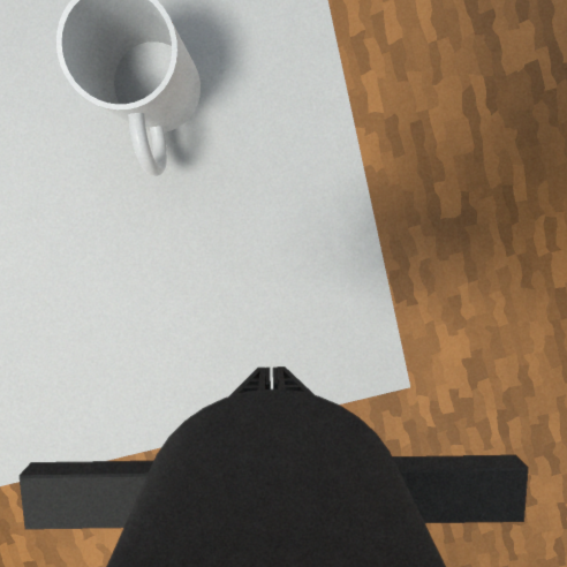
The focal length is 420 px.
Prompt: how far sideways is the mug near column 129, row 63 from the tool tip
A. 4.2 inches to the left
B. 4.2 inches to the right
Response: A.

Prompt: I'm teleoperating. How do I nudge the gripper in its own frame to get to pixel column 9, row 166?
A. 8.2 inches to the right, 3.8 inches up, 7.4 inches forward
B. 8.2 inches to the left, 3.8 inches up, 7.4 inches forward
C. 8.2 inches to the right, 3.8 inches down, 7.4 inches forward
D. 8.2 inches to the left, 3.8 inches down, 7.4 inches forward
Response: B.

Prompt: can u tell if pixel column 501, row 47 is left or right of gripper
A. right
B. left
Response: A.

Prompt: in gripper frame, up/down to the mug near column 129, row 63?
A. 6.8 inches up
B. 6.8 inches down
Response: A.

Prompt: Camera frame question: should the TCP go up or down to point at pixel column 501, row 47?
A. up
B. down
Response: A.

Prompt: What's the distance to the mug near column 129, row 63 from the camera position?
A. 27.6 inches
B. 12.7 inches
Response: B.

